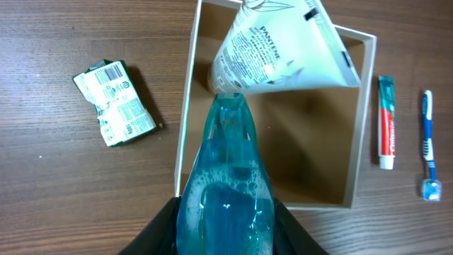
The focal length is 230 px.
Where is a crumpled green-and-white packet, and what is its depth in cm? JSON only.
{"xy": [115, 103], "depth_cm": 25.1}
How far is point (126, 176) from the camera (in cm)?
28.8
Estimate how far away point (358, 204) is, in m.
0.37
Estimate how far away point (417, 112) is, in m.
0.38
